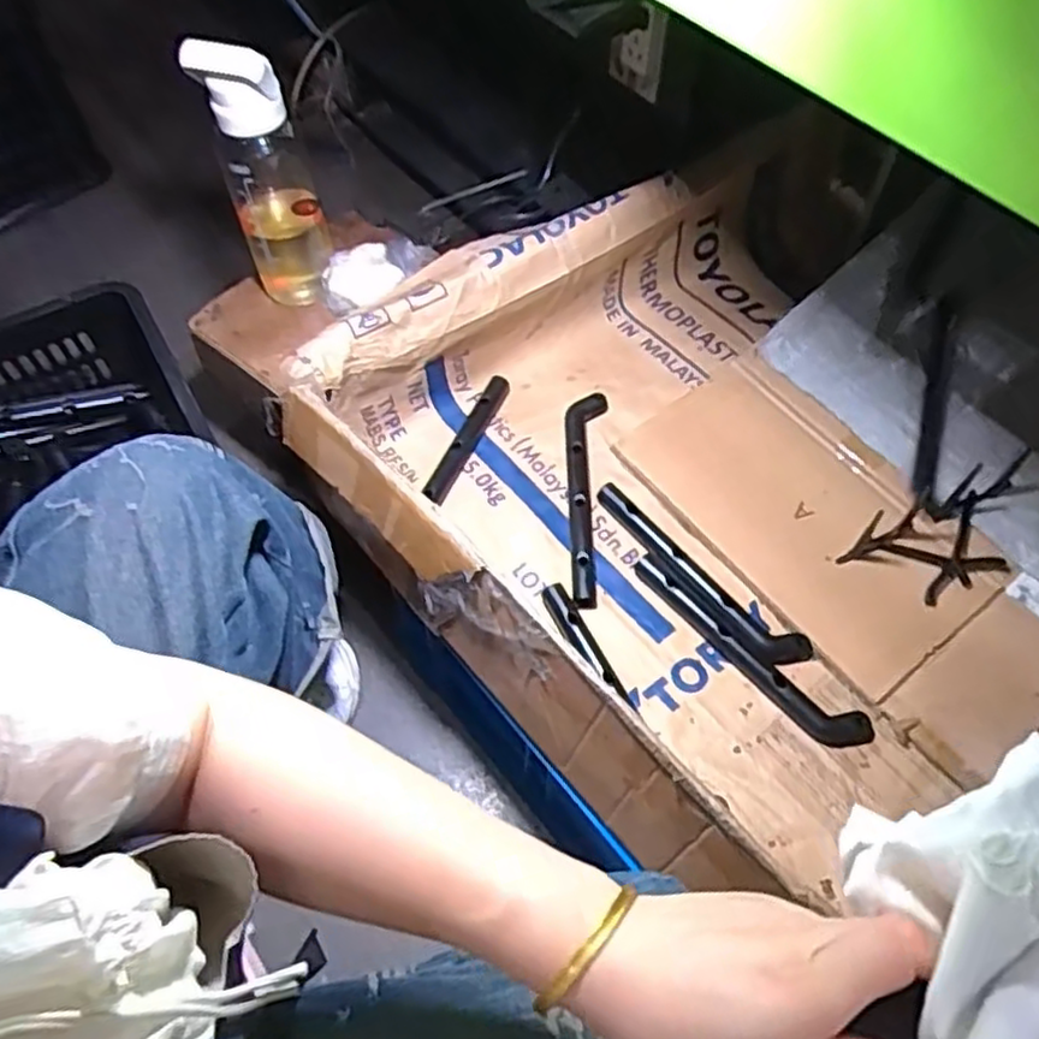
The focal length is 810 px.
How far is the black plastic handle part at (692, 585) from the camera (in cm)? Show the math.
Opposite edges: (597, 495), (807, 661)
True size ≈ 26.0 cm
Apparent size = √((807 − 597)² + (661 − 495)²) = 268 px
Distance from the camera = focal length × true size / apparent size = 810 × 26.0 / 268 = 78.6 cm
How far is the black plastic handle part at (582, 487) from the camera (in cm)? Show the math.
Opposite edges: (588, 395), (577, 607)
True size ≈ 21.7 cm
Apparent size = √((588 − 577)² + (607 − 395)²) = 212 px
Distance from the camera = focal length × true size / apparent size = 810 × 21.7 / 212 = 82.9 cm
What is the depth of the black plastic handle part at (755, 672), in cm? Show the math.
Opposite edges: (634, 571), (872, 742)
True size ≈ 27.2 cm
Apparent size = √((872 − 634)² + (742 − 571)²) = 293 px
Distance from the camera = focal length × true size / apparent size = 810 × 27.2 / 293 = 75.2 cm
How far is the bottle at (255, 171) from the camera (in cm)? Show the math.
Opposite edges: (213, 39), (311, 304)
True size ≈ 30.0 cm
Apparent size = √((311 − 213)² + (304 − 39)²) = 283 px
Distance from the camera = focal length × true size / apparent size = 810 × 30.0 / 283 = 85.9 cm
